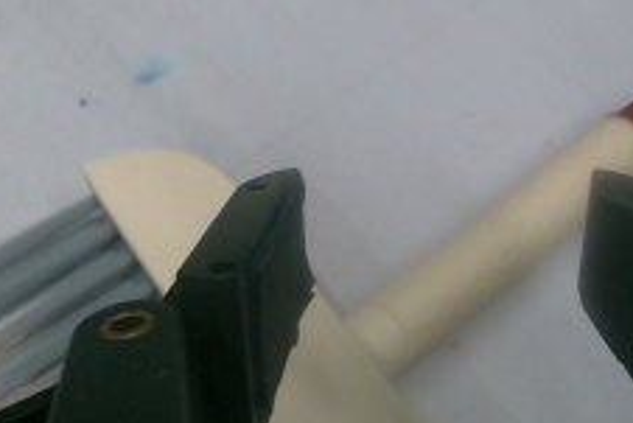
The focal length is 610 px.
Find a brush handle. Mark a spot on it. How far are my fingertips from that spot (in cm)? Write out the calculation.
Where the fingertips would meet: at (444, 234), depth ≈ 11.2 cm
Brush handle: at (424, 303), depth ≈ 17.7 cm
Ahead = object depth - fingertip depth = 17.7 - 11.2 = 6.5 cm
Right of the fingertips ≈ -0.1 cm
Down from the fingertips ≈ 2.4 cm
Total distance = √(ahead² + right² + down²) = √(6.5² + (-0.1)² + 2.4²) = 6.9 cm
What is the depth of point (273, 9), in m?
0.223
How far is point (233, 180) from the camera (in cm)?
18.6
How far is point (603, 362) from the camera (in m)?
0.179
